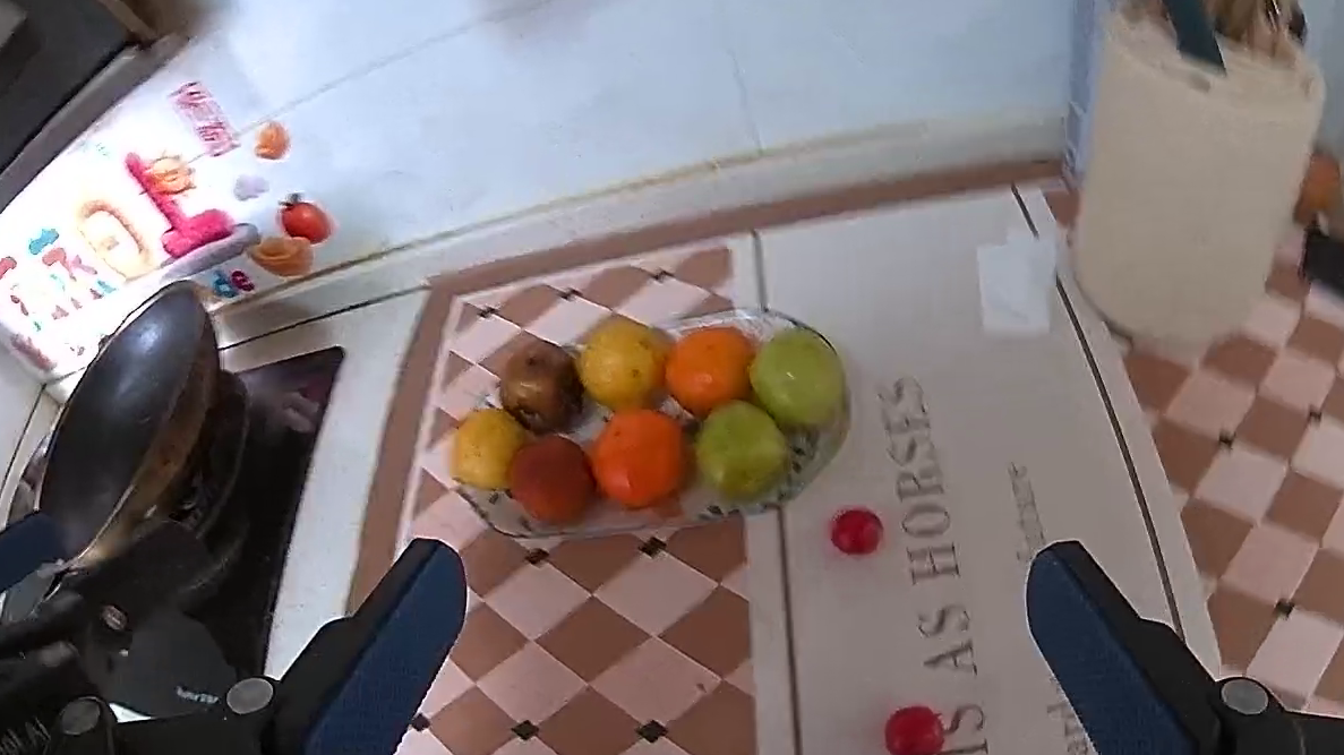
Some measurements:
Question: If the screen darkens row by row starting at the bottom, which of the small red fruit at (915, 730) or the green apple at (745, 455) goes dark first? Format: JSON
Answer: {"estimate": "the small red fruit"}

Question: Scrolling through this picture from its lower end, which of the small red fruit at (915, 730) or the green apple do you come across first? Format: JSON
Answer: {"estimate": "the small red fruit"}

